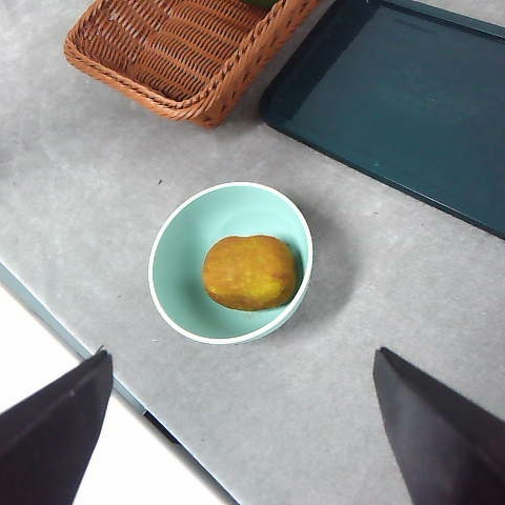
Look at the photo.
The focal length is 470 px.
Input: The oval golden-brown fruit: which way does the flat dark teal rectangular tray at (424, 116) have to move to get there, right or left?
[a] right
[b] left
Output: b
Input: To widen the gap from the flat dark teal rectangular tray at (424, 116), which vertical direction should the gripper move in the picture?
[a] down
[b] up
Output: a
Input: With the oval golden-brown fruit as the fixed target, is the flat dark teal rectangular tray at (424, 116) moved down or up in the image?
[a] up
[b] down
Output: b
